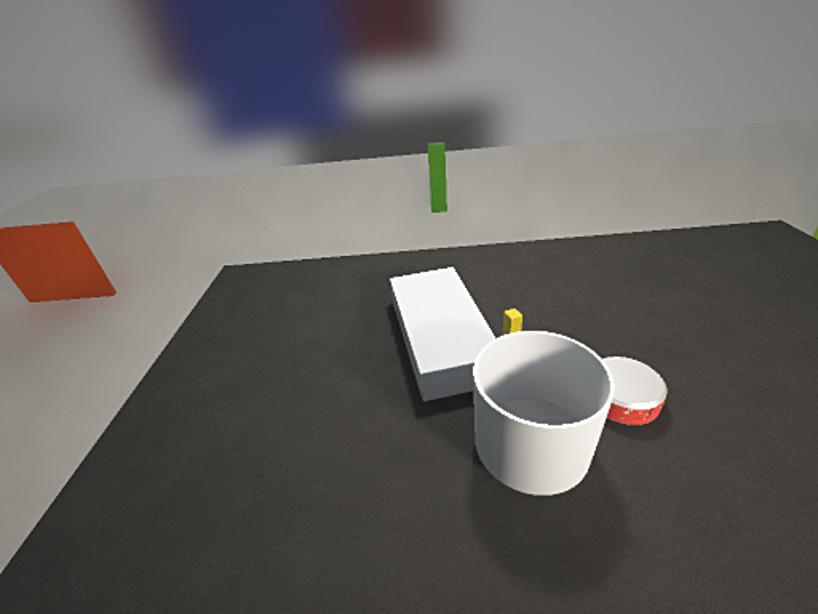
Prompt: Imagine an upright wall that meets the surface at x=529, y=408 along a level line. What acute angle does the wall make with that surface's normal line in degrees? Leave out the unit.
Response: 0

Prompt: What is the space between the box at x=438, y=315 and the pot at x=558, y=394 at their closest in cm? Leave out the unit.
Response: 3

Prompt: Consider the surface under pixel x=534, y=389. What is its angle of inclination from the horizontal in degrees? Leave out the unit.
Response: 88

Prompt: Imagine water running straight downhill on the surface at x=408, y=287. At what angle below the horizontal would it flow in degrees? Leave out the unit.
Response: 0

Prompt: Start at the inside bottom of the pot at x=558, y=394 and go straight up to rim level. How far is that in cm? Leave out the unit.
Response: 10

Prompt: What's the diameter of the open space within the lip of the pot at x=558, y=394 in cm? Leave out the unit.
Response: 13

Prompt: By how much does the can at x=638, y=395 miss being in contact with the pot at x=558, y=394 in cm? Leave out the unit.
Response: 3

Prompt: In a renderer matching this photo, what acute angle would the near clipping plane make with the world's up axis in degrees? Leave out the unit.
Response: 35

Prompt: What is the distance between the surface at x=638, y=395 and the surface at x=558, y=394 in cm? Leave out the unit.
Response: 9

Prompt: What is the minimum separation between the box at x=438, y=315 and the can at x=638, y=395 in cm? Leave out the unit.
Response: 10

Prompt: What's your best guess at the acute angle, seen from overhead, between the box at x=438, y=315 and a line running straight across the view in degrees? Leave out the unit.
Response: 79

